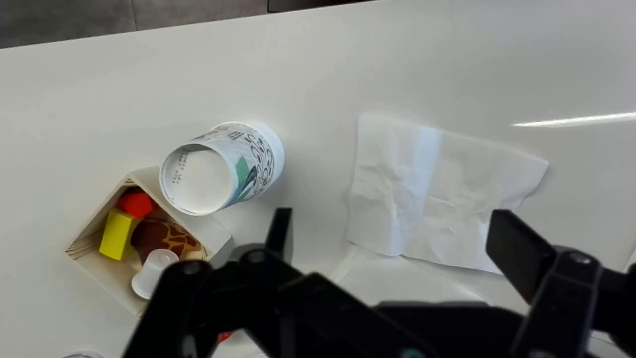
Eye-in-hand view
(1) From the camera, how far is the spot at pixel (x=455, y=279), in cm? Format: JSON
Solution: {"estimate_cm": 46.6}
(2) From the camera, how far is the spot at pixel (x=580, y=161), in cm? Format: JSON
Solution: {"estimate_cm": 43.3}
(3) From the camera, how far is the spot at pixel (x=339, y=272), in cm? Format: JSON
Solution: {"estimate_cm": 47.2}
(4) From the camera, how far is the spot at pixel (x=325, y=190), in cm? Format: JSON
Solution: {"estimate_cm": 45.6}
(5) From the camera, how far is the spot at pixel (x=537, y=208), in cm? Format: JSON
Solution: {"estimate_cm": 44.4}
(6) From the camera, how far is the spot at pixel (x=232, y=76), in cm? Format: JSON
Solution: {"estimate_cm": 43.9}
